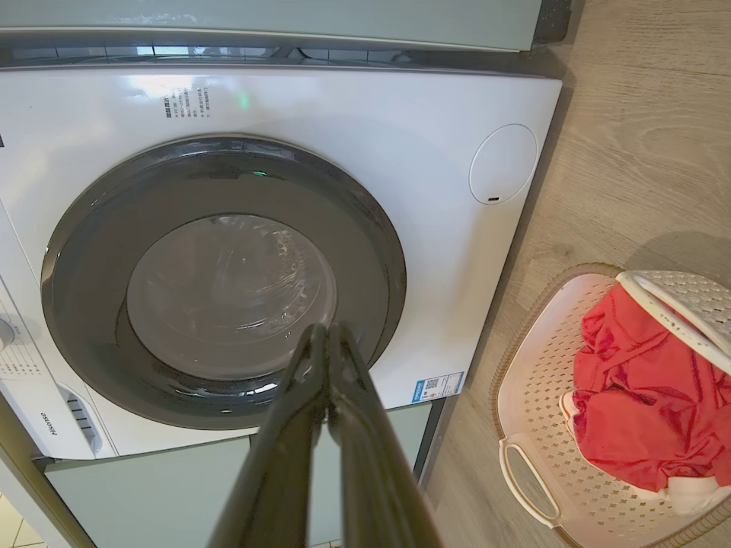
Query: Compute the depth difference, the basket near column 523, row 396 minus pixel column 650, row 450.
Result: Roughly 123 millimeters farther from the camera.
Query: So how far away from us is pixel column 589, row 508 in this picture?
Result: Somewhere near 459 millimeters.
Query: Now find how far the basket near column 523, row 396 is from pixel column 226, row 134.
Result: ~516 millimeters
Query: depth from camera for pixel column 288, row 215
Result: Somewhere near 462 millimeters.
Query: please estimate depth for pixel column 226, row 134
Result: 418 millimeters.
